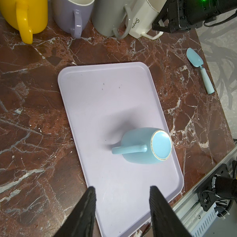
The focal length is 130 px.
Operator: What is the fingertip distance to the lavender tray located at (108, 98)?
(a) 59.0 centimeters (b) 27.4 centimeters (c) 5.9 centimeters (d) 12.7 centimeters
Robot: (b)
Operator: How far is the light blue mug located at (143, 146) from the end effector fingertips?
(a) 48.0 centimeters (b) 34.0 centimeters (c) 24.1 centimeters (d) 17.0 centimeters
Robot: (d)
